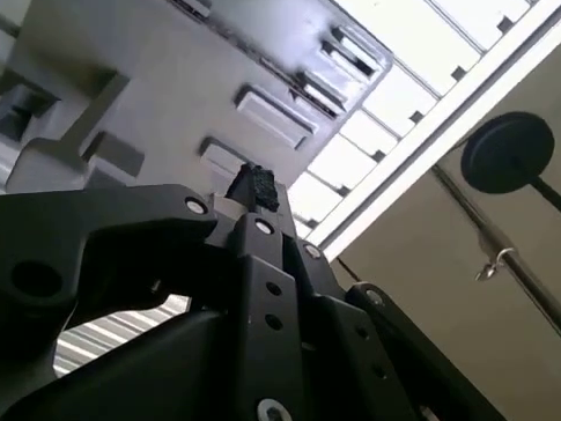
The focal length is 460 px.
Question: Determine whether the point at x=363, y=368 is positioned at a distance of less than 200 mm from the camera.
1. No
2. Yes
Answer: 2

Question: Is the gap between the camera and the point at x=263, y=45 smaller than 500 mm?
1. No
2. Yes
Answer: 2

Question: what is the distance from camera to the point at x=519, y=245 minus the distance to the point at x=231, y=403
1. 1405 mm
2. 685 mm
Answer: 1

Question: i need the depth for the point at x=167, y=364
1. 45 mm
2. 70 mm
Answer: 2

Question: Which has the larger depth value, the point at x=220, y=165 or the point at x=371, y=251?
1. the point at x=371, y=251
2. the point at x=220, y=165
Answer: 1

Question: How far from the point at x=167, y=364 is the point at x=220, y=165?
1. 142 mm
2. 276 mm
3. 1047 mm
4. 537 mm
Answer: 2

